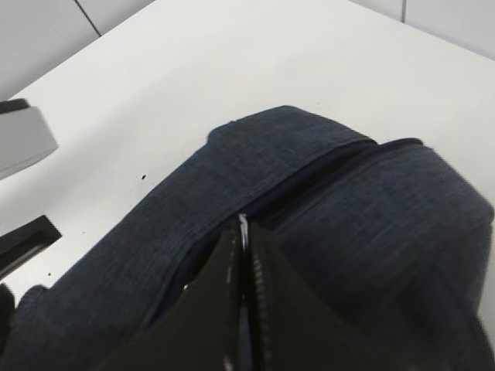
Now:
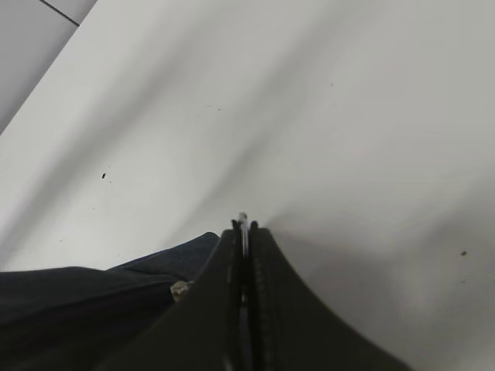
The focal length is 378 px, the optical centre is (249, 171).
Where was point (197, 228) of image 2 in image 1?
hidden
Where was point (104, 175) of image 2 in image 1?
[144, 177]
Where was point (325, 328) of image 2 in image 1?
on the gripper
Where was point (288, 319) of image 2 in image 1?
on the gripper
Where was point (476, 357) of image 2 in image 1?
out of view
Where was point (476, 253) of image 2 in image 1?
out of view
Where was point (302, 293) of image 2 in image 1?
on the gripper
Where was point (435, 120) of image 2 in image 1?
[469, 178]
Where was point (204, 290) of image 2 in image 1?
on the gripper
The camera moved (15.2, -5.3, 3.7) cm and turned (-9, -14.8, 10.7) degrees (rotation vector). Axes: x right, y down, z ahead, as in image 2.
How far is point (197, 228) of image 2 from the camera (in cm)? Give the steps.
Same point in image 1: hidden, so can't triangulate
Estimated depth ≈ 31.7 cm
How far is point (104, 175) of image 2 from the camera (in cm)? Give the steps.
Same point in image 1: (144, 177)
Lens distortion: small
Corrected for the turn = (144, 177) rotated by (9, 14.8, -10.7) degrees = (241, 128)
Disparity in x = 241 - 104 = 137 px
Pixels from centre = 241 - 249 = -8 px
Depth = (focal length * move right - pixels from centre * move ahead) / disparity = (378 * 15.2 - (-8) * 3.7) / 137 = (5745.6 - (-29.6)) / 137 = 5775.2 / 137 = 42.2 cm
